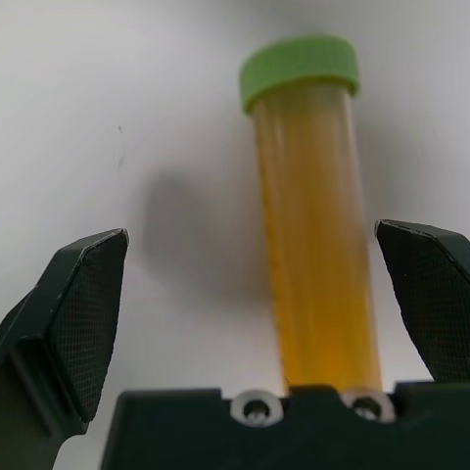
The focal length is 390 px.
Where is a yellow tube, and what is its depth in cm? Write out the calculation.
Pixel: (314, 236)
Edges: (265, 219), (362, 211)
Apparent size = sqrt((362 - 265)**2 + (219 - 211)**2) = 97 px
True size ~ 2.3 cm
Depth = focal length * true size / apparent size = 390 * 2.3 / 97 = 9.2 cm
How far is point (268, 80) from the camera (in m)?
0.087
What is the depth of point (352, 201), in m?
0.089
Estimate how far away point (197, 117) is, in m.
0.124
